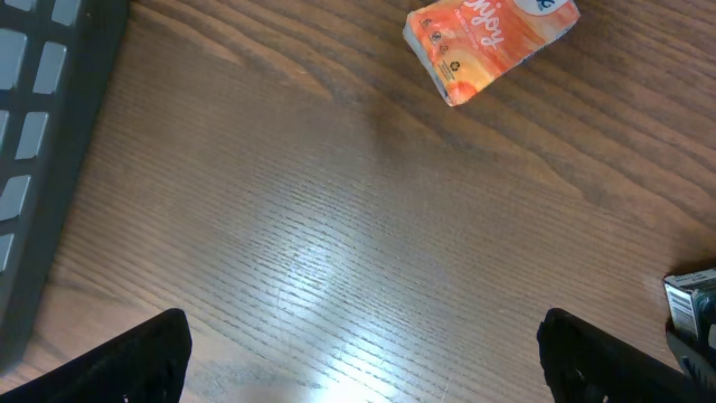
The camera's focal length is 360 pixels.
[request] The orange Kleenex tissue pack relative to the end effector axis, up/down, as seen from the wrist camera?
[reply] up 6.6 centimeters
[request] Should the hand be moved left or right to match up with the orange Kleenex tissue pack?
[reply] right
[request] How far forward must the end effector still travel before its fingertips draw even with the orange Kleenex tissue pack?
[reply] 12.5 centimeters
